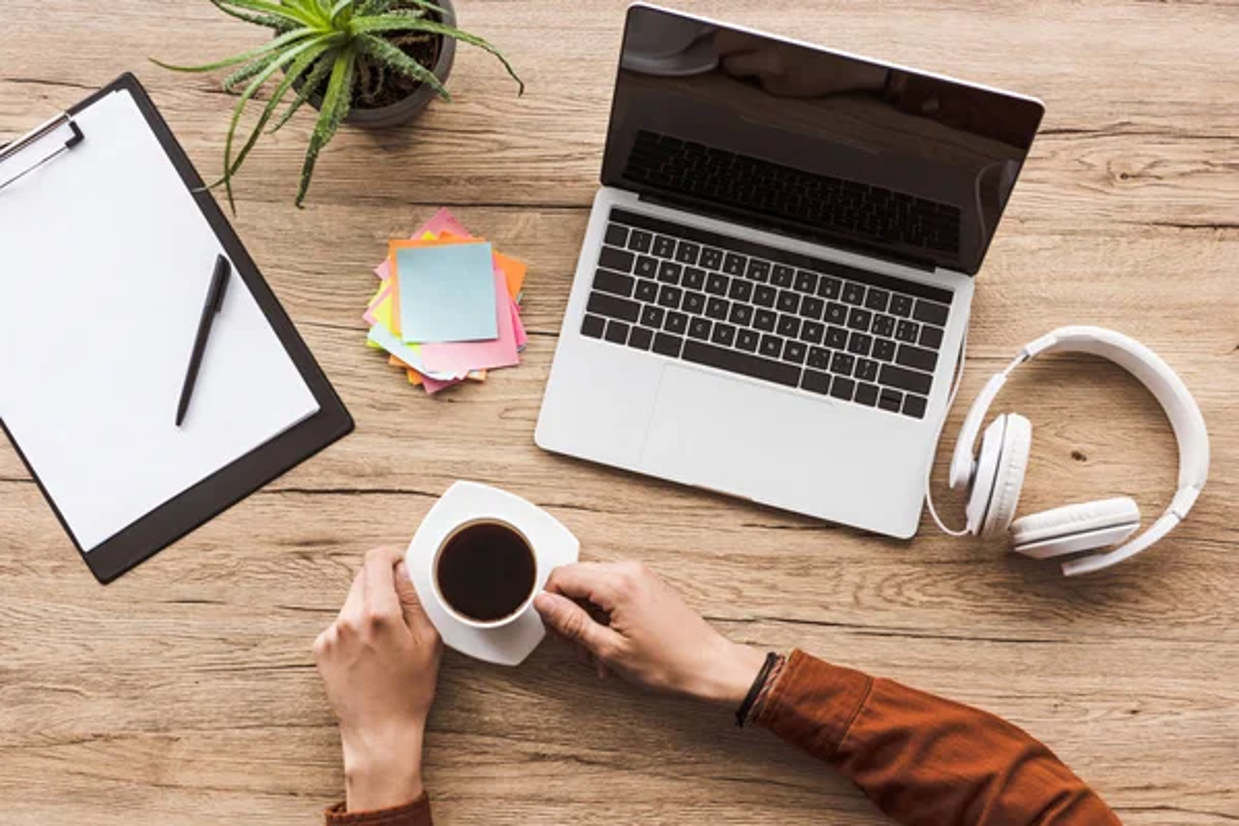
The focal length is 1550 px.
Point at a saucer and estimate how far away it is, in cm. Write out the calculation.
Position in the image: (509, 513)
Edge pixels: (486, 486), (490, 661)
Size in pixels = √((490 − 486)² + (661 − 486)²) = 175 px
Real size ≈ 13.3 cm
Distance from the camera = focal length × real size / size in pixels = 1550 × 13.3 / 175 = 117.8 cm
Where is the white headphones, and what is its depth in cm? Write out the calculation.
Position in the image: (1085, 517)
Edge pixels: (944, 527), (1194, 399)
Size in pixels = √((1194 − 944)² + (527 − 399)²) = 281 px
Real size ≈ 20.7 cm
Distance from the camera = focal length × real size / size in pixels = 1550 × 20.7 / 281 = 114.2 cm
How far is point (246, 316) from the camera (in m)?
1.197
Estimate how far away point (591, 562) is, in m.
1.182
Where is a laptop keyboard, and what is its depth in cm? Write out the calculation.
Position in the image: (767, 312)
Edge pixels: (597, 271), (936, 358)
Size in pixels = √((936 − 597)² + (358 − 271)²) = 350 px
Real size ≈ 26.8 cm
Distance from the camera = focal length × real size / size in pixels = 1550 × 26.8 / 350 = 118.7 cm
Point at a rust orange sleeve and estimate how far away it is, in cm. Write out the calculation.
Position in the image: (926, 750)
Edge pixels: (769, 692), (1116, 820)
Size in pixels = √((1116 − 769)² + (820 − 692)²) = 370 px
Real size ≈ 27.1 cm
Distance from the camera = focal length × real size / size in pixels = 1550 × 27.1 / 370 = 113.5 cm
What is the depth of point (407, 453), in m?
1.199
